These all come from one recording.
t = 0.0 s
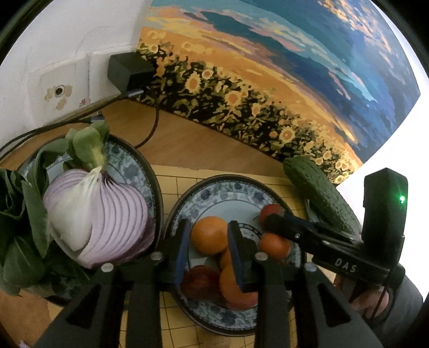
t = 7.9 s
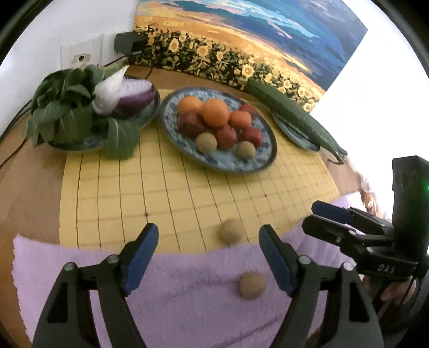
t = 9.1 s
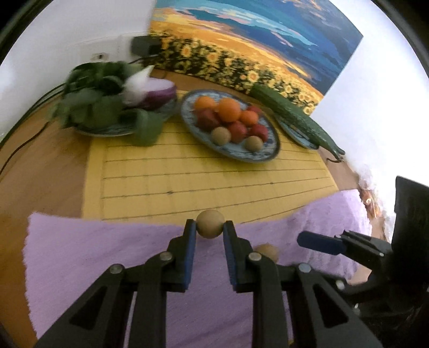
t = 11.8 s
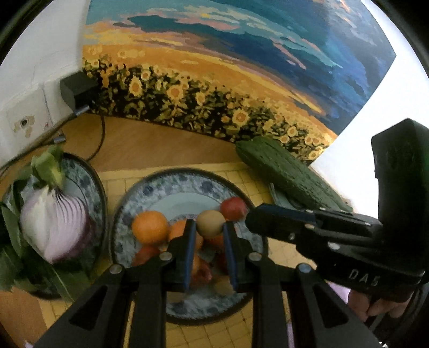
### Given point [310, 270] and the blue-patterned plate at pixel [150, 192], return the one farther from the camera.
The blue-patterned plate at pixel [150, 192]

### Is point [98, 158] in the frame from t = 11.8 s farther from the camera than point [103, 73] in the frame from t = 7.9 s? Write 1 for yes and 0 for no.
1

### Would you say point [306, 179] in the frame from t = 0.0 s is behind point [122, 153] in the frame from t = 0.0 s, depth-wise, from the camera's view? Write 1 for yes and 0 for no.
1

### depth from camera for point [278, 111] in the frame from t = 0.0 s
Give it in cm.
Approx. 21.8 cm

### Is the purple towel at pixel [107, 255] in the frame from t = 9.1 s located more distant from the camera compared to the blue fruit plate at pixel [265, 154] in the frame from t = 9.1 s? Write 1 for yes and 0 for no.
0

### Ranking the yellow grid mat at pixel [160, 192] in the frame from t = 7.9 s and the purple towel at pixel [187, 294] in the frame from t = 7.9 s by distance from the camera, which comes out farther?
The yellow grid mat

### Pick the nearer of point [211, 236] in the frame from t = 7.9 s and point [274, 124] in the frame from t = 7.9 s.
Point [211, 236] in the frame from t = 7.9 s

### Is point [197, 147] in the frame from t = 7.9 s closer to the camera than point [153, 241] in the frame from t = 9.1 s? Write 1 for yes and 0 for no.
0

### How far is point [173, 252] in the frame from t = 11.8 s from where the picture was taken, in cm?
Approx. 8.4 cm

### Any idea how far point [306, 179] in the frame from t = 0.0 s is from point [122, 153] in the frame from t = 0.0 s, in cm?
Approx. 23.8 cm

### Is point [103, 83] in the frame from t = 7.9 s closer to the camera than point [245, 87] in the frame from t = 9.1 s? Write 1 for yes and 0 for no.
1

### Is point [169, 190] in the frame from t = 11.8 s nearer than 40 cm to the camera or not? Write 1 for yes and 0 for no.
1

